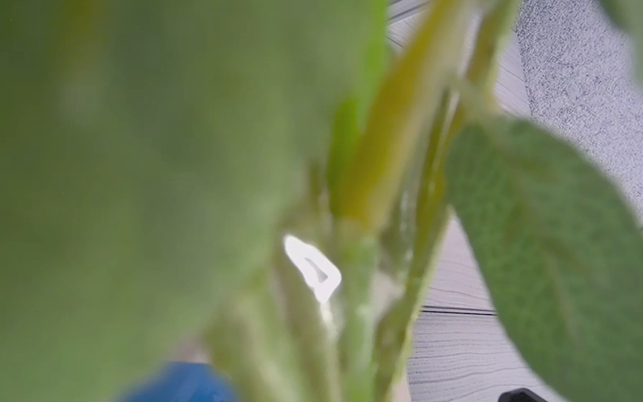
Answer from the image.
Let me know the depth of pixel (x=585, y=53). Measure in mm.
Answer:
448 mm
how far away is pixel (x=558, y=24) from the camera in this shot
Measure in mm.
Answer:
461 mm
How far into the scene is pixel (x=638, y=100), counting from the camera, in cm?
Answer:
42.4 cm
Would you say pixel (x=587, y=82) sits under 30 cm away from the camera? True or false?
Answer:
false
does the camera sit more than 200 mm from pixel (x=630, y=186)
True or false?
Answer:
true
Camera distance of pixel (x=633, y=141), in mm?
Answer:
429 mm
